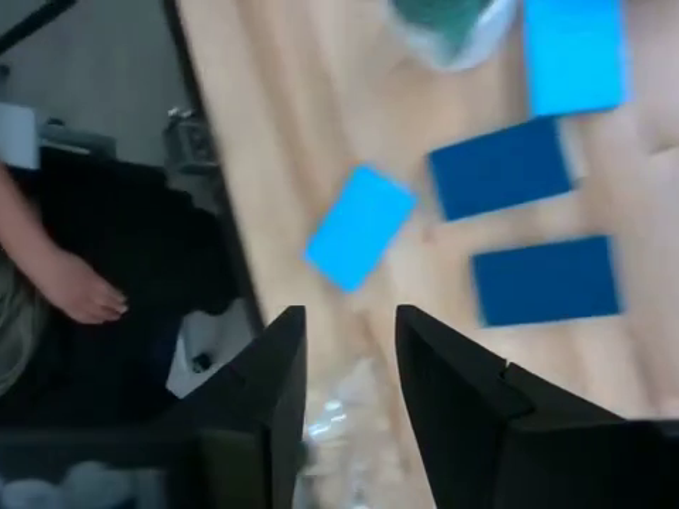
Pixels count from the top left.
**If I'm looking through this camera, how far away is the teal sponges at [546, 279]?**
Looks like 38.4 centimetres.

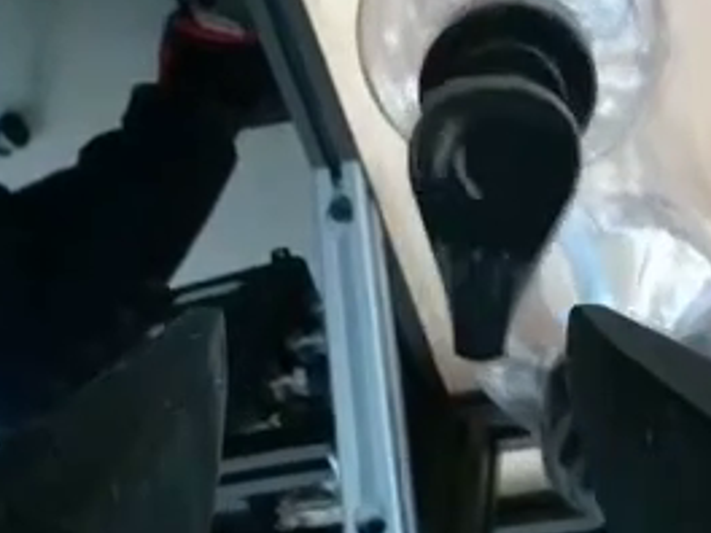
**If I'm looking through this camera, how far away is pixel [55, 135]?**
Looks like 138.4 centimetres.

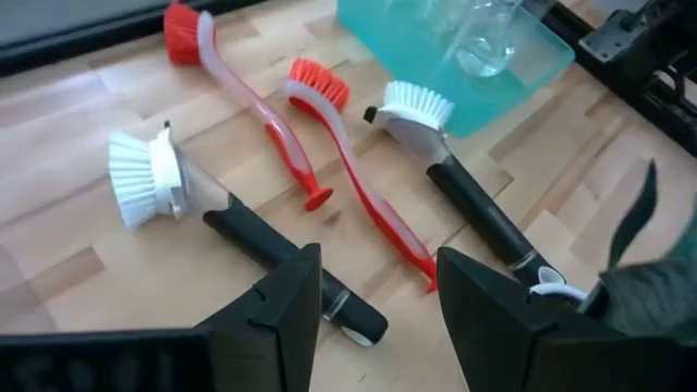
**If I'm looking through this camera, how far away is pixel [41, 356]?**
Looks like 3.5 centimetres.

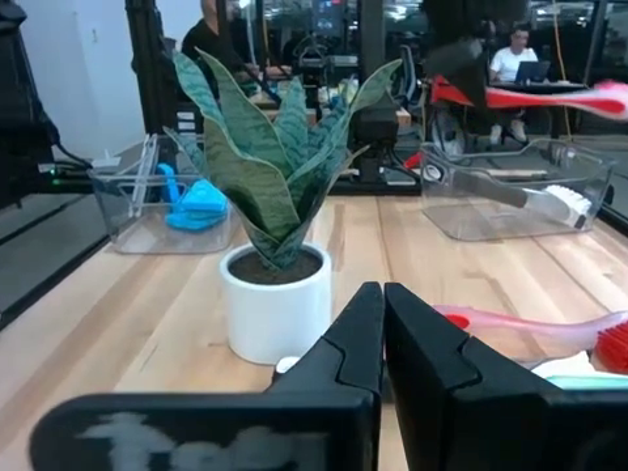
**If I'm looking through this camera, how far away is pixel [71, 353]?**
Looks like 38.5 centimetres.

